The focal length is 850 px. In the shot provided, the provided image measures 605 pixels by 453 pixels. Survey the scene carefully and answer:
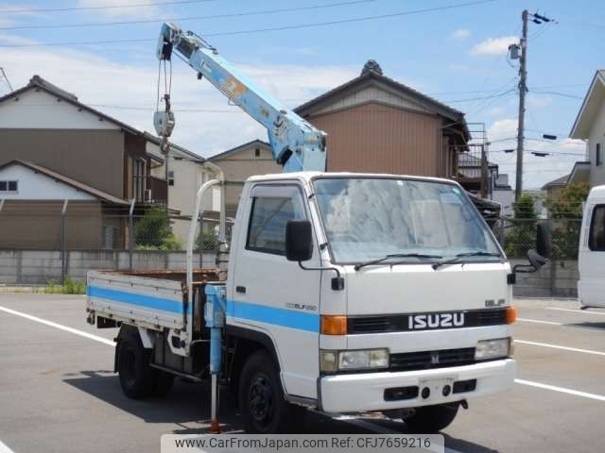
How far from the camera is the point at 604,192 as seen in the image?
16.8 metres

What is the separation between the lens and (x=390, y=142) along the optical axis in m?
34.0

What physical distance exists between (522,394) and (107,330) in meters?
8.34

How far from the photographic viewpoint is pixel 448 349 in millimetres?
6711

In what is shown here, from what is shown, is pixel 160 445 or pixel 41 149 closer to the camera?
pixel 160 445

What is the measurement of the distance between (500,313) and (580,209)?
23.9 m

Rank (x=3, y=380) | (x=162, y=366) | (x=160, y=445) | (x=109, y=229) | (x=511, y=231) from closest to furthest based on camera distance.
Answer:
(x=160, y=445) → (x=162, y=366) → (x=3, y=380) → (x=511, y=231) → (x=109, y=229)

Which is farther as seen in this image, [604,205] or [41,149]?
[41,149]

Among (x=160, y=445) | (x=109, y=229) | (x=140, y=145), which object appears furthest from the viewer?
(x=140, y=145)

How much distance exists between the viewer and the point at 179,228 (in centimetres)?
4388

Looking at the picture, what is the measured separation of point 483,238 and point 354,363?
1818 mm

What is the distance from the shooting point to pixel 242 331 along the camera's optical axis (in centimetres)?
727

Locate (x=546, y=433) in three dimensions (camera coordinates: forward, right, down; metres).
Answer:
(7.89, 2.28, 1.93)

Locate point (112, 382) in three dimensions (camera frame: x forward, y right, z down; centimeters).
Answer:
(1042, -234, 193)

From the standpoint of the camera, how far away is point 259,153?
5706cm

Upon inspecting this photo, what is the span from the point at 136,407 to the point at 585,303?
35.7 feet

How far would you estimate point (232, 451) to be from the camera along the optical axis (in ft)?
23.0

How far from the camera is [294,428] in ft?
22.5

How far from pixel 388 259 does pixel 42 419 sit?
4050 mm

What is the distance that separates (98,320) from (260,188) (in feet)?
12.6

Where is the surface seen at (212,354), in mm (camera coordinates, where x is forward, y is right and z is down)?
(7582, -808, 1147)

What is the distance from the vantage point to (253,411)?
23.3 feet

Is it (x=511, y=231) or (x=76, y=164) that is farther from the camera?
(x=76, y=164)
